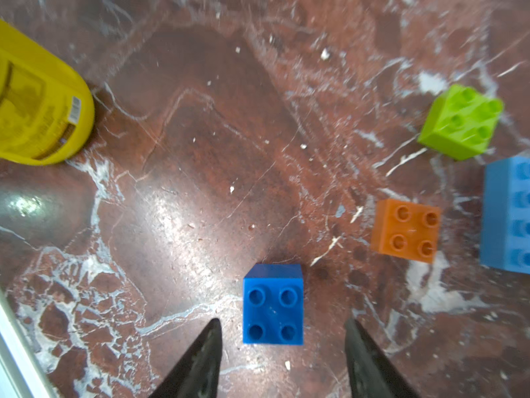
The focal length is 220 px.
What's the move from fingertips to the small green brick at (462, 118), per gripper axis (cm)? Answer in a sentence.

That's 10.6 cm to the right, 6.9 cm up and 7.8 cm forward.

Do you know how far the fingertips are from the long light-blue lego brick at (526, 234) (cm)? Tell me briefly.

14.7 cm.

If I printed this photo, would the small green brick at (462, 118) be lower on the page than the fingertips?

No.

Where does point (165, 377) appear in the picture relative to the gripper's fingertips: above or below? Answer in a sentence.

In the picture, point (165, 377) is below the gripper's fingertips.

